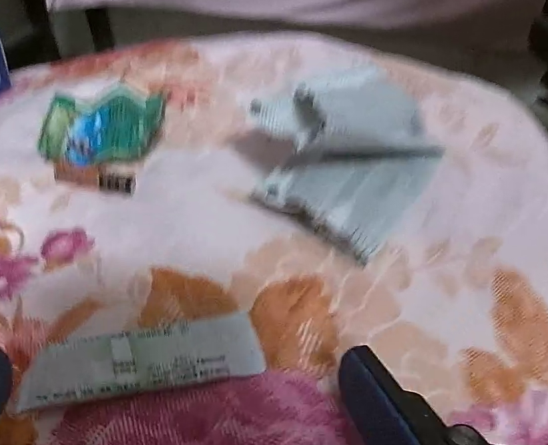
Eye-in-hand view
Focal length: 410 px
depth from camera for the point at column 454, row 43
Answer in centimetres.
86.8cm.
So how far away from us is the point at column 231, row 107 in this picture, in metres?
0.235m.
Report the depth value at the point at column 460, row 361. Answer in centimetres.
12.9cm.
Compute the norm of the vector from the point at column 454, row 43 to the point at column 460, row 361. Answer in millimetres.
962mm.
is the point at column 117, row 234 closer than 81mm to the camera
No.
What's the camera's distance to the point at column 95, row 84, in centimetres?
24.5cm.
